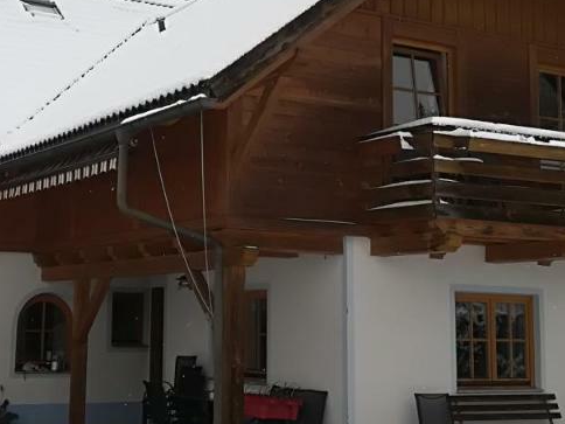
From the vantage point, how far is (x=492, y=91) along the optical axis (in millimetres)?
12038

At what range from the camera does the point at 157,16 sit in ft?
61.5

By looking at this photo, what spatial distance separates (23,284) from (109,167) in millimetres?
3537

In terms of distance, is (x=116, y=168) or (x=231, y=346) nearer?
(x=231, y=346)

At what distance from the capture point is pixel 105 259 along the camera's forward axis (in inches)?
496

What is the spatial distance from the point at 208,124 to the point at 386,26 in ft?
7.41

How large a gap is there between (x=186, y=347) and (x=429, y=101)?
15.1 ft

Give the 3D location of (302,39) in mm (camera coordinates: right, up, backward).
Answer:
(173, 1483, -9555)

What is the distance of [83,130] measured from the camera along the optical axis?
10.7 meters

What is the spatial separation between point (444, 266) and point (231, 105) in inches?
116

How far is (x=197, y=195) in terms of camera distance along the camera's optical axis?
34.0 ft

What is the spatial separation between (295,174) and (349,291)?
4.06 feet

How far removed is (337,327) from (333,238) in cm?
86

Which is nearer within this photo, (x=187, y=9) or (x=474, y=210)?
(x=474, y=210)

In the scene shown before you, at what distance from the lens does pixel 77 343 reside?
1324 cm

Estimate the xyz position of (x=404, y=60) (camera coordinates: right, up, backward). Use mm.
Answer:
(1252, 1570, -11613)

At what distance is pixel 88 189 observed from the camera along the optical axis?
12.9 meters

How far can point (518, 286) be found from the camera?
478 inches

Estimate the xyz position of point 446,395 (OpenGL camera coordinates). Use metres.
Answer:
(1.58, -1.78, -11.08)

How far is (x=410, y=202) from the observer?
10367 millimetres

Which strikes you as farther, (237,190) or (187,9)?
(187,9)

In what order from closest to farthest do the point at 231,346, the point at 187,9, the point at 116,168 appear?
1. the point at 231,346
2. the point at 116,168
3. the point at 187,9

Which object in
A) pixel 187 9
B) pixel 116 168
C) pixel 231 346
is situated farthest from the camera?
pixel 187 9
